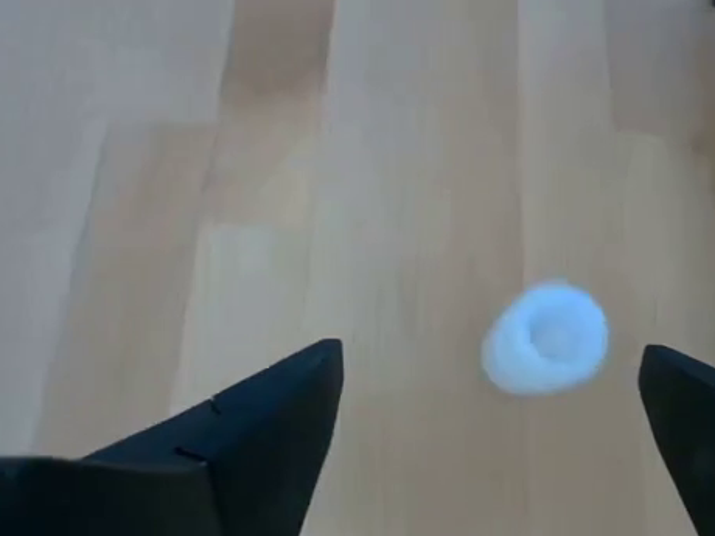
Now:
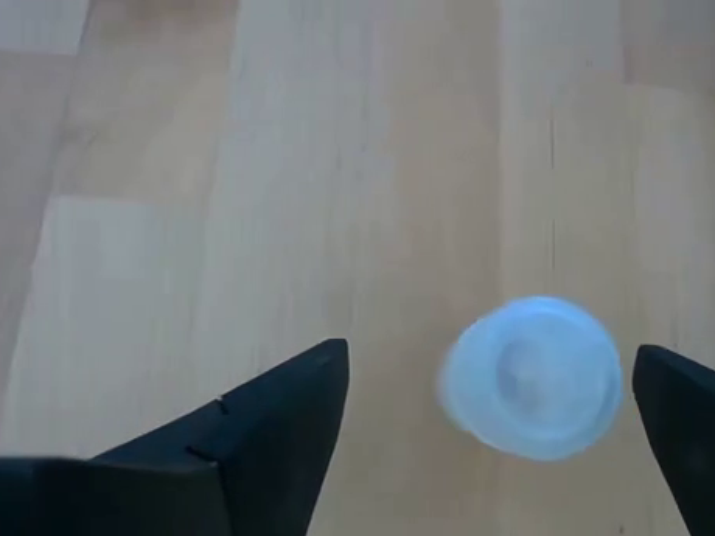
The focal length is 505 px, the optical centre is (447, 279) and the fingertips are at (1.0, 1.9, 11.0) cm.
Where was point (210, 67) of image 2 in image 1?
[310, 126]
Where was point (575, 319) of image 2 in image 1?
[576, 302]
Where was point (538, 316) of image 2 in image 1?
[551, 301]
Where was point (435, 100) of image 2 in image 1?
[471, 145]
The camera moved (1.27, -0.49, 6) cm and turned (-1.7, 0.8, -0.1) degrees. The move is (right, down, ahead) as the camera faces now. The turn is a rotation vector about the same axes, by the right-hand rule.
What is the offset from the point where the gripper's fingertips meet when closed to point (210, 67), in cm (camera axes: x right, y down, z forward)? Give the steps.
Match in image 1: (310, 126)
Lens distortion: small
Without the rotation = (310, 126) rotated by (1.7, -0.8, 0.1) degrees = (301, 109)
Shift in x = 301 - 210 = 91 px
Pixels from centre = 301 - 447 = -146 px
Depth = (focal length · move right - pixels from centre · move ahead) / shift = (505 · 1.27 - (-146) · 6) / 91 = (641.35 - (-876)) / 91 = 1517.35 / 91 = 16.7 cm
Right of the camera = (x - centre x) · depth / focal length = (210 - 447) · 16.7 / 505 = -7.8 cm
Down from the camera = (y - centre y) · depth / focal length = (67 - 279) · 16.7 / 505 = -7.0 cm
From the fingertips = (right, down, depth) - fingertips = (-7.8, -7.0, 16.7) - (1.0, 1.9, 11.0) = (-8.8, -8.9, 5.7) cm
Would the fingertips close on that exact spot? no
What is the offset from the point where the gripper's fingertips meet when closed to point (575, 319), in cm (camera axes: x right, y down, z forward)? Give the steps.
Match in image 1: (576, 302)
Lens distortion: small
Without the rotation = (576, 302) rotated by (1.7, -0.8, 0.1) degrees = (568, 287)
Shift in y = 287 - 319 = -32 px
Pixels from centre = 287 - 279 = 8 px
Depth = (focal length · move down - pixels from centre · move ahead) / shift = (505 · (-0.49) - 8 · 6) / (-32) = (-247.45 - 48) / (-32) = -295.45 / (-32) = 9.2 cm
Right of the camera = (x - centre x) · depth / focal length = (575 - 447) · 9.2 / 505 = 2.3 cm
Down from the camera = (y - centre y) · depth / focal length = (319 - 279) · 9.2 / 505 = 0.7 cm
From the fingertips = (right, down, depth) - fingertips = (2.3, 0.7, 9.2) - (1.0, 1.9, 11.0) = (1.3, -1.2, -1.8) cm
Would the fingertips close on that exact spot? maybe
